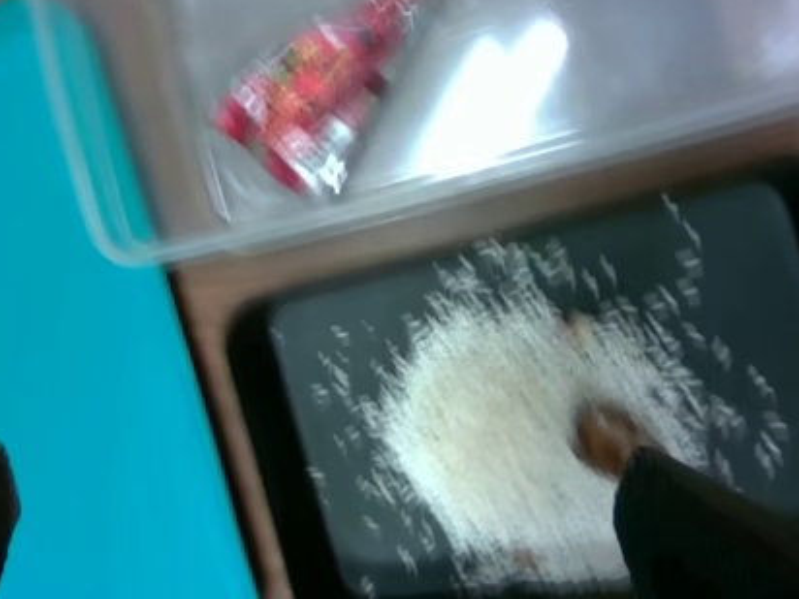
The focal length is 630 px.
fingertip-to-black tray located at (798, 309) distance: 27 cm
